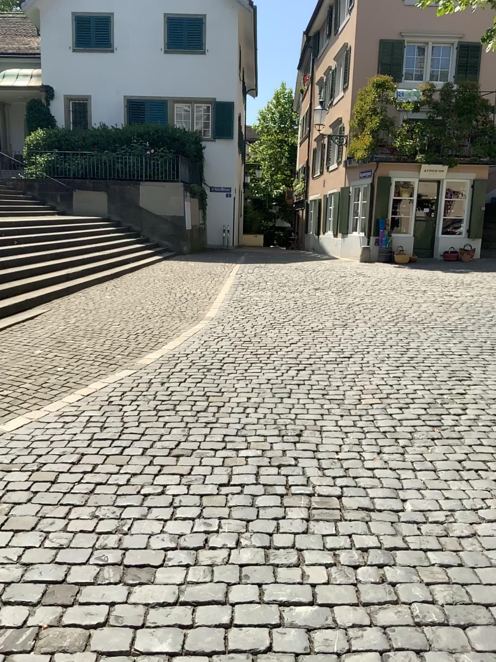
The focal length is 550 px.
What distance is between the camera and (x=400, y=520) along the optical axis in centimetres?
289

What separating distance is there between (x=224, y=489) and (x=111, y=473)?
718 mm

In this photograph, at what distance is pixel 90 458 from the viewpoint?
139 inches

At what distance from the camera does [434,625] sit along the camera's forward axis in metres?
2.15

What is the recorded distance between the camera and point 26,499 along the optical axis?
3102 millimetres

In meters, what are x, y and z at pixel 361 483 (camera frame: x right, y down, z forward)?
(0.67, 0.91, 3.26)

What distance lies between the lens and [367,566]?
2514 millimetres

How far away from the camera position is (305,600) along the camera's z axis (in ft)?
7.51

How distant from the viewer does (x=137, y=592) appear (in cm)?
234

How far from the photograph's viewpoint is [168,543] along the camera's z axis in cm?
269

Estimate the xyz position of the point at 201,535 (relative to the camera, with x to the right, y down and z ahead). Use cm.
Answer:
(-24, 103, 276)

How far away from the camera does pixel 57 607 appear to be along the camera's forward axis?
2.24m

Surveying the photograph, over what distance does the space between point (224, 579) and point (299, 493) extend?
2.77ft

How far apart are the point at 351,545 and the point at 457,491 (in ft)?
2.89

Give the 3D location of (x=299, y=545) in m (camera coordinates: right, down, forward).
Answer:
(0.24, 1.05, 2.66)
